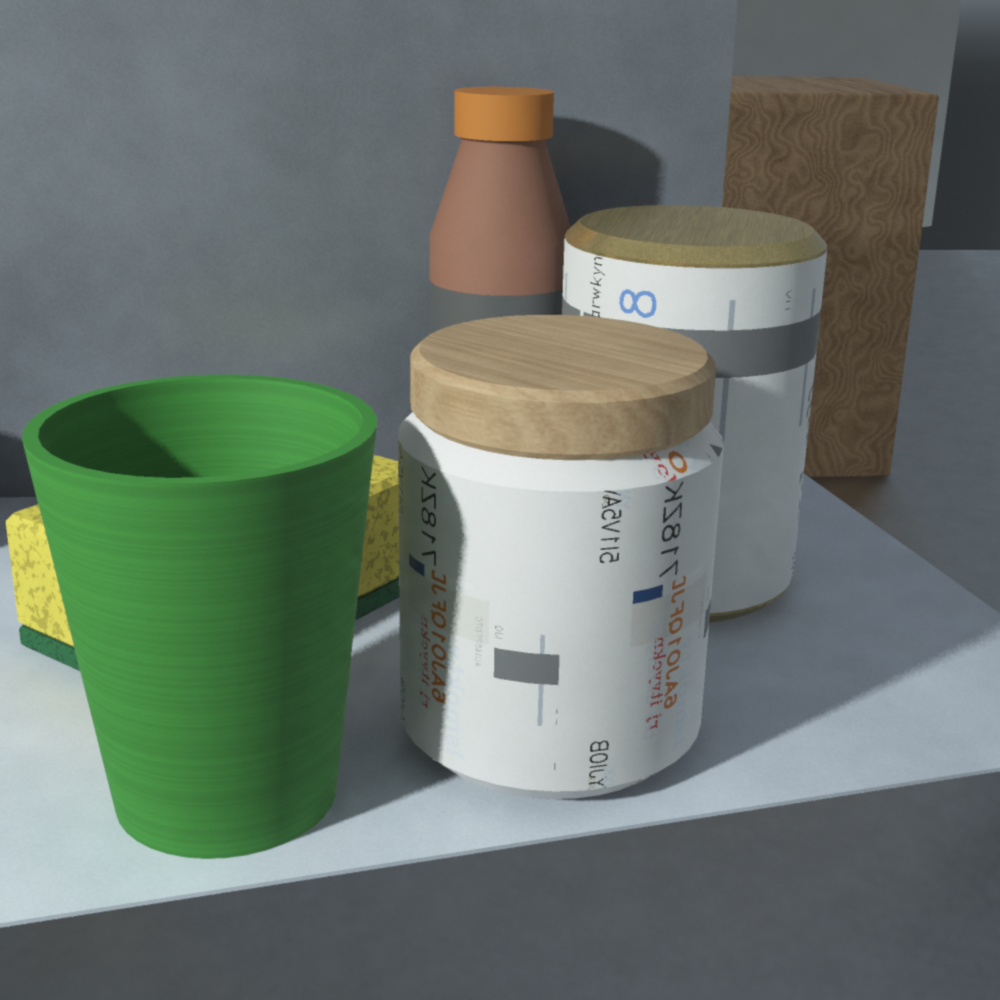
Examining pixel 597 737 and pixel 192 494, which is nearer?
pixel 192 494

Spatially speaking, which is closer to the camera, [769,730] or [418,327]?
[769,730]

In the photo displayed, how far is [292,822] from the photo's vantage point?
29.6 cm

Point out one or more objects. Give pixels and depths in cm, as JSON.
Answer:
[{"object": "jar", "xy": [556, 550], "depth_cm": 28.5}]

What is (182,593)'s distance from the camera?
0.260 m

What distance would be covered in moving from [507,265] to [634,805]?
6.81 inches

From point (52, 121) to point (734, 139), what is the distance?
228.4 centimetres

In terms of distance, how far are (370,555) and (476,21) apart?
17.7cm

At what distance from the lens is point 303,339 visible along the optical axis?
1.547 ft

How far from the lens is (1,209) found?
447mm

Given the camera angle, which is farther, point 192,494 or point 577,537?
point 577,537

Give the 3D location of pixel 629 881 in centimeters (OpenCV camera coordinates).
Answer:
(14.9, 44.0, 158.1)

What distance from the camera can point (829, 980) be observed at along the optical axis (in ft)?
4.699

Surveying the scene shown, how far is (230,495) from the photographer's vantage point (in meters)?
0.252

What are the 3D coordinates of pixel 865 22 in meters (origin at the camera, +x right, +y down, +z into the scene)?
(1.368, -1.787, 5.136)

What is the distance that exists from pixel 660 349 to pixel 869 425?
8.567 feet

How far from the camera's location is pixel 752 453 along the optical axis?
38.0 cm

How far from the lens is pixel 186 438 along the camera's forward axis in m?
0.314
